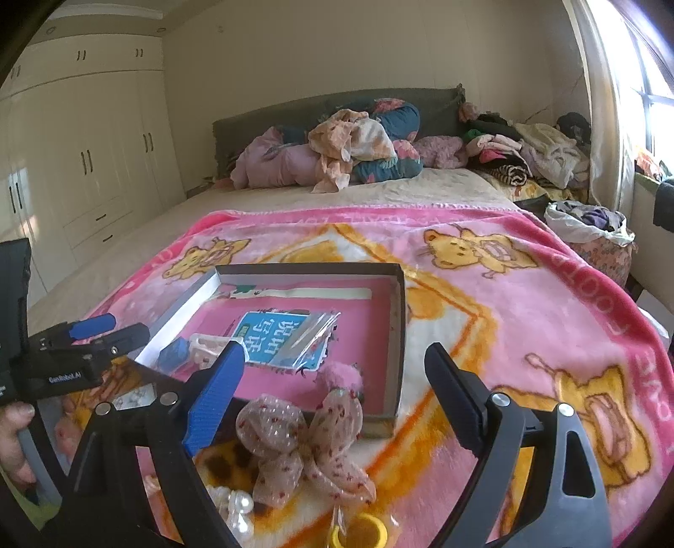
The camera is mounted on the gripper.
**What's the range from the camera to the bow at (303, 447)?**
5.8 inches

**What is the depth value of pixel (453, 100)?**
56.4 inches

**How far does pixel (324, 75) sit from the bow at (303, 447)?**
93.6 inches

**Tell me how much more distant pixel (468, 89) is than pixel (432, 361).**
53.8 inches

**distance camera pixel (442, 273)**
14.5 inches

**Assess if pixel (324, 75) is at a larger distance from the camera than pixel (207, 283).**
Yes

